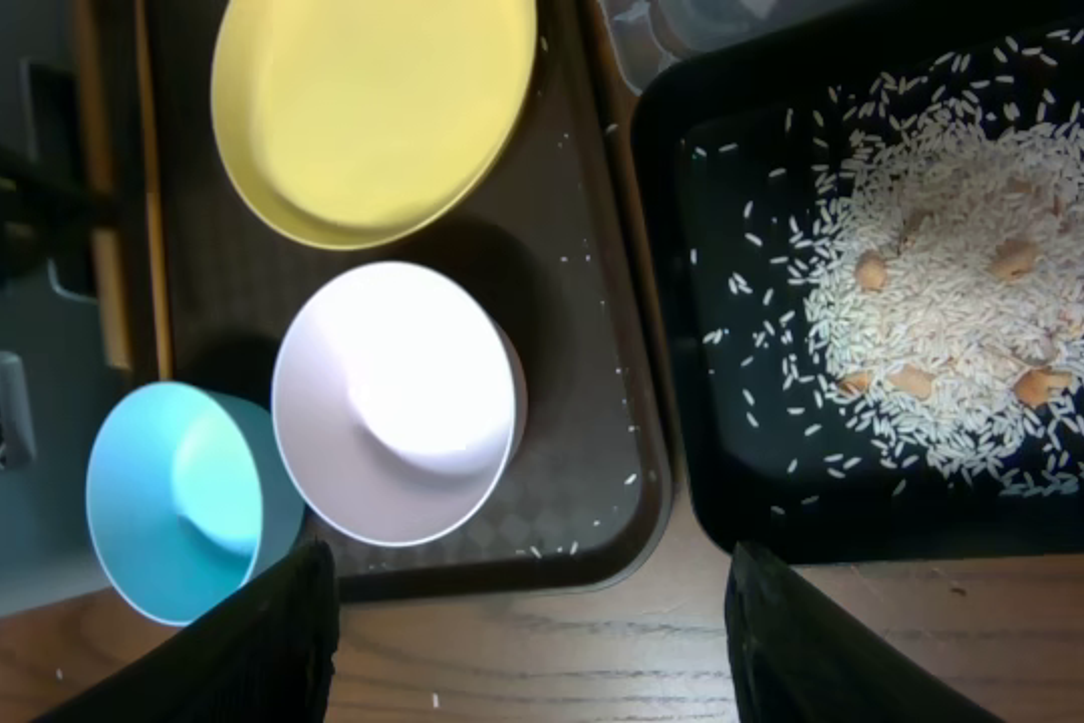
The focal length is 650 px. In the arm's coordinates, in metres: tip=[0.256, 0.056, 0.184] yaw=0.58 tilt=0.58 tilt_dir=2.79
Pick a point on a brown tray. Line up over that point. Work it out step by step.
Brown tray: pixel (526, 244)
Spot straight below the gripper: (687, 459)
Offset right in the image ≈ -0.075 m
Offset up in the image ≈ 0.093 m
Image right, in the arm's axes = (cos(yaw), sin(yaw)) = (cos(0.58), sin(0.58)) = (0.836, 0.548)
Image up, in the arm's axes = (-sin(yaw), cos(yaw)) = (-0.548, 0.836)
Move = offset right × image right + offset up × image up = -0.075 × (0.836, 0.548) + 0.093 × (-0.548, 0.836) = (-0.114, 0.037) m
Target = tip + move = (0.256, 0.056) + (-0.114, 0.037) = (0.142, 0.093) m
Length of the move = √((-0.114)² + 0.037²) = 0.120 m
Lined up before the move (within 0.02 m)? 0.120 ≥ 0.02, so no
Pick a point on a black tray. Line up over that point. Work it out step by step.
Black tray: pixel (715, 103)
Spot straight below the gripper: (687, 459)
Offset right in the image ≈ 0.010 m
Offset up in the image ≈ 0.143 m
Image right, in the arm's axes = (cos(yaw), sin(yaw)) = (cos(0.58), sin(0.58)) = (0.836, 0.548)
Image up, in the arm's axes = (-sin(yaw), cos(yaw)) = (-0.548, 0.836)
Move = offset right × image right + offset up × image up = 0.010 × (0.836, 0.548) + 0.143 × (-0.548, 0.836) = (-0.070, 0.125) m
Target = tip + move = (0.256, 0.056) + (-0.070, 0.125) = (0.186, 0.181) m
Length of the move = √((-0.070)² + 0.125²) = 0.143 m
Lined up before the move (within 0.02 m)? 0.143 ≥ 0.02, so no
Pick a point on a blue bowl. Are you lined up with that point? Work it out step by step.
Blue bowl: pixel (193, 495)
Spot straight below the gripper: (687, 459)
Offset right in the image ≈ -0.275 m
Offset up in the image ≈ -0.036 m
Image right, in the arm's axes = (cos(yaw), sin(yaw)) = (cos(0.58), sin(0.58)) = (0.836, 0.548)
Image up, in the arm's axes = (-sin(yaw), cos(yaw)) = (-0.548, 0.836)
Move = offset right × image right + offset up × image up = -0.275 × (0.836, 0.548) + (-0.036) × (-0.548, 0.836) = (-0.210, -0.181) m
Target = tip + move = (0.256, 0.056) + (-0.210, -0.181) = (0.046, -0.125) m
Length of the move = √((-0.210)² + (-0.181)²) = 0.277 m
Lined up (within 0.02 m)? 0.277 ≥ 0.02, so no
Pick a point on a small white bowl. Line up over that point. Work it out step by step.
Small white bowl: pixel (398, 384)
Spot straight below the gripper: (687, 459)
Offset right in the image ≈ -0.139 m
Offset up in the image ≈ 0.028 m
Image right, in the arm's axes = (cos(yaw), sin(yaw)) = (cos(0.58), sin(0.58)) = (0.836, 0.548)
Image up, in the arm's axes = (-sin(yaw), cos(yaw)) = (-0.548, 0.836)
Move = offset right × image right + offset up × image up = -0.139 × (0.836, 0.548) + 0.028 × (-0.548, 0.836) = (-0.132, -0.053) m
Target = tip + move = (0.256, 0.056) + (-0.132, -0.053) = (0.124, 0.003) m
Length of the move = √((-0.132)² + (-0.053)²) = 0.142 m
Lined up before the move (within 0.02 m)? 0.142 ≥ 0.02, so no
